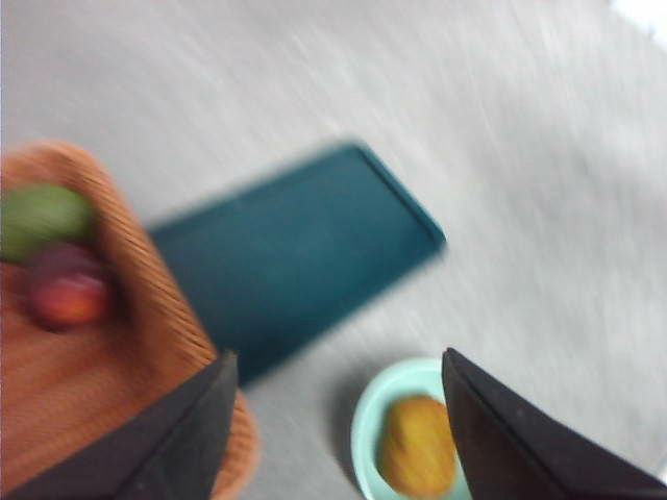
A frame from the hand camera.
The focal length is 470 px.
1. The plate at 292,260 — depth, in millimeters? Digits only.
430
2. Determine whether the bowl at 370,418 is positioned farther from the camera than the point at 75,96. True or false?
false
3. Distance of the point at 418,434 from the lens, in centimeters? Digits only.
33.8
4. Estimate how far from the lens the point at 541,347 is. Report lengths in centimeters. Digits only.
44.4
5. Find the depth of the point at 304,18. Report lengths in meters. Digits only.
0.609
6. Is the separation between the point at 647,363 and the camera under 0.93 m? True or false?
true
